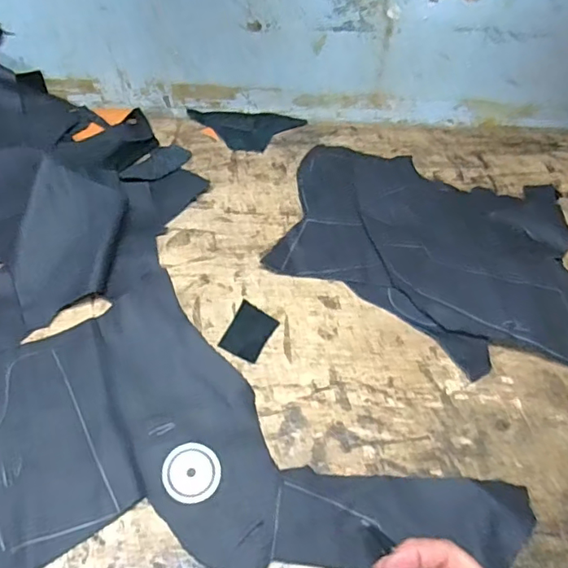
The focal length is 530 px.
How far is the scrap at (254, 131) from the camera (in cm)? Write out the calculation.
Opposite edges: (189, 117), (307, 123)
Physical size ≈ 14.4 cm
Size in the image = sqrt((307 - 189)^2 + (123 - 117)^2) = 118 px
Distance from the camera = focal length * physical size / size in the image = 530 * 14.4 / 118 = 64.7 cm
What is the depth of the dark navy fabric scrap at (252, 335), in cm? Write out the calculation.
Opposite edges: (261, 310), (235, 356)
Physical size ≈ 4.6 cm
Size in the image = sqrt((261 - 235)^2 + (356 - 310)^2) = 53 px
Distance from the camera = focal length * physical size / size in the image = 530 * 4.6 / 53 = 46.0 cm
